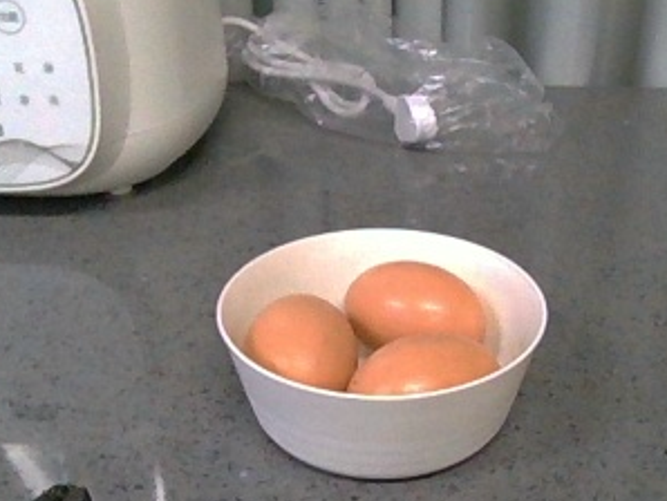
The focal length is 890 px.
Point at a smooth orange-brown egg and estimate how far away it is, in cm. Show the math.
Location: (421, 361)
Endpoints: (356, 374), (489, 352)
Size in pixels = sqrt((489 - 356)^2 + (374 - 352)^2) = 135 px
Actual size ≈ 4.6 cm
Distance = focal length * actual size / size in pixels = 890 * 4.6 / 135 = 30.3 cm
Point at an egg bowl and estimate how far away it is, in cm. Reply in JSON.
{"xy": [352, 435], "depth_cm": 28.3}
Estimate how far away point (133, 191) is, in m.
0.523
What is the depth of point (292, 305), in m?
0.328
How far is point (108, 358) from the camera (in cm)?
37.2
